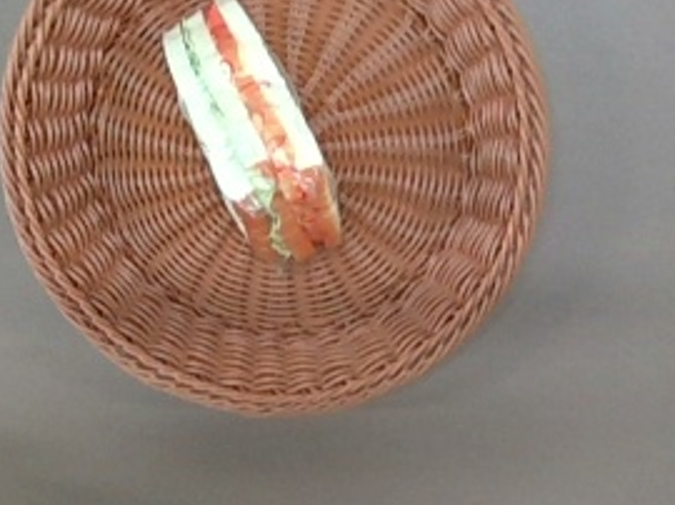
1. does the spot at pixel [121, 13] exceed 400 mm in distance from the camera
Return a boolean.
True
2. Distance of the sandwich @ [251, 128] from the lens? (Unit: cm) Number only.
47.1
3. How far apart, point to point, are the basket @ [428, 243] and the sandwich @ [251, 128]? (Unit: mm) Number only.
146
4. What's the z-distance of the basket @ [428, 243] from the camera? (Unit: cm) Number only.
56.9
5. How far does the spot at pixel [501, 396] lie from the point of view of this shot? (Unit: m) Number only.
0.598
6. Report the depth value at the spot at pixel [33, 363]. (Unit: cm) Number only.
61.1
